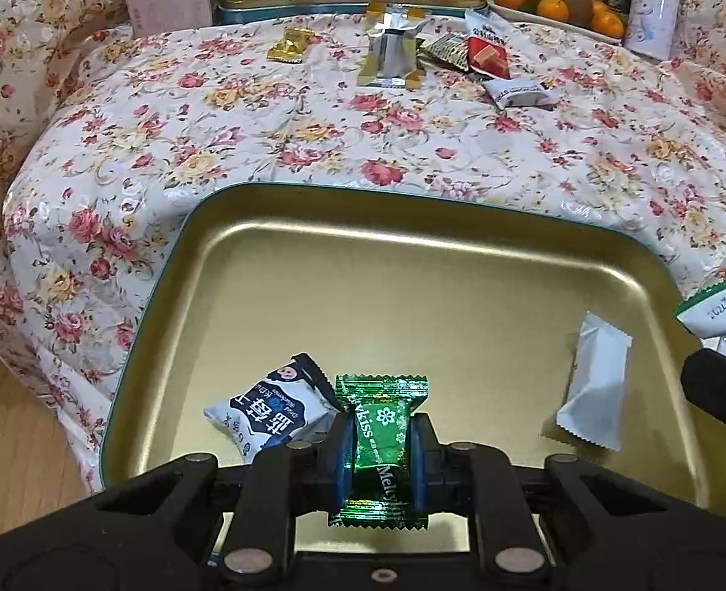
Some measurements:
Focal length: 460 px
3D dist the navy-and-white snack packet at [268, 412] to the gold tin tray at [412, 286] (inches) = 5
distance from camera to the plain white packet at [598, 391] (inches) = 8
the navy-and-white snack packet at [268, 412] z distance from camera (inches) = 8
